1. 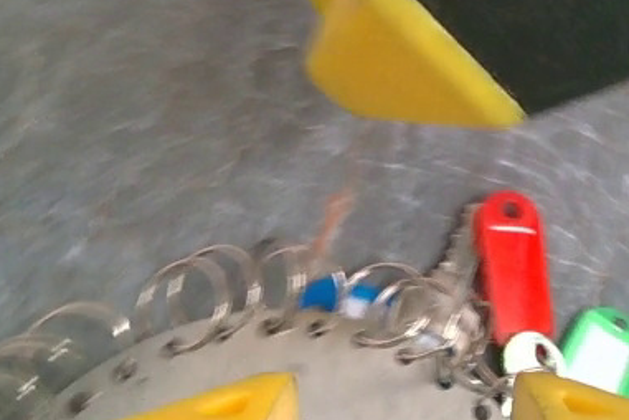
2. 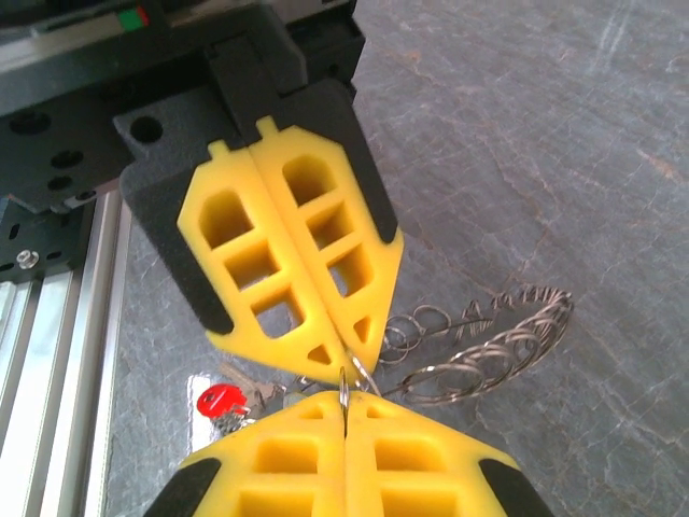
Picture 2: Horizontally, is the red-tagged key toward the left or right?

Left

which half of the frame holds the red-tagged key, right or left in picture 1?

Right

